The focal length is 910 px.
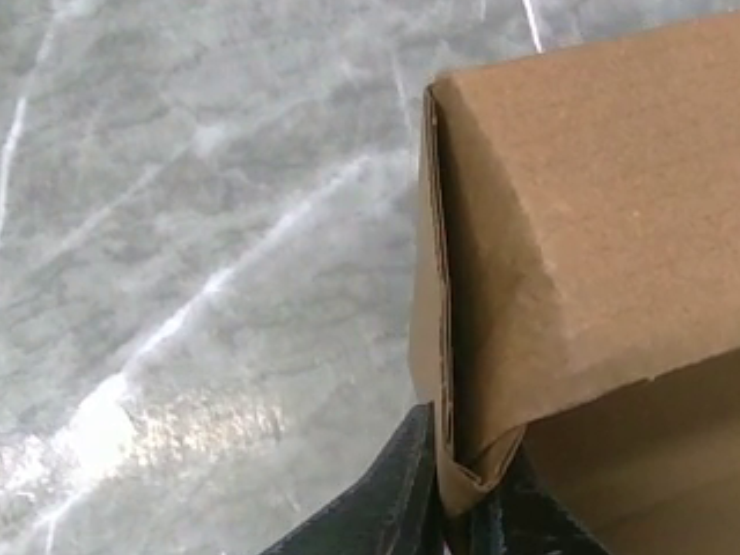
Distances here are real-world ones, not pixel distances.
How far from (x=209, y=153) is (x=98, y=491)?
0.257ft

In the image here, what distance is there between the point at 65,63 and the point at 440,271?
0.448ft

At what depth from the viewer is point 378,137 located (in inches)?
8.59

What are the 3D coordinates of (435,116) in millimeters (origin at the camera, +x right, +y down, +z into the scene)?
(9, -22, 124)

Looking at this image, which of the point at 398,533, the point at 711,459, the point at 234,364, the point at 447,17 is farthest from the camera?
the point at 447,17

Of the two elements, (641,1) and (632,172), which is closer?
(632,172)

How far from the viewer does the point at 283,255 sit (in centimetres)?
21.1

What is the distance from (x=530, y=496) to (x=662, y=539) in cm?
9.4

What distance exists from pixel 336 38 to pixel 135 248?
69mm

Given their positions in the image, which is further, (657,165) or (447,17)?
(447,17)

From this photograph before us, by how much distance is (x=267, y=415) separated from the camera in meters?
0.20

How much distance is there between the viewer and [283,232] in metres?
0.21

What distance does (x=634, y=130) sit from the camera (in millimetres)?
114

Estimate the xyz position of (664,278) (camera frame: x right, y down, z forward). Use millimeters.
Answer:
(34, 0, 103)

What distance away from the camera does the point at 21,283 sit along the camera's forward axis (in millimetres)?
209

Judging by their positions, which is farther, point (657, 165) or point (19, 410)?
point (19, 410)

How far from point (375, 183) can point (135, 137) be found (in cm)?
5.5

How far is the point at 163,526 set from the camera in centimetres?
19.7

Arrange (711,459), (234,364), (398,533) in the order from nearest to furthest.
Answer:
(398,533) → (711,459) → (234,364)

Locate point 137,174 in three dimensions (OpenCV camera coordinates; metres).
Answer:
(-0.051, -0.023, 0.215)

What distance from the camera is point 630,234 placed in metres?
0.11

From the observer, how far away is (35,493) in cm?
19.8

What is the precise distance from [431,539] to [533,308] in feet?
0.10
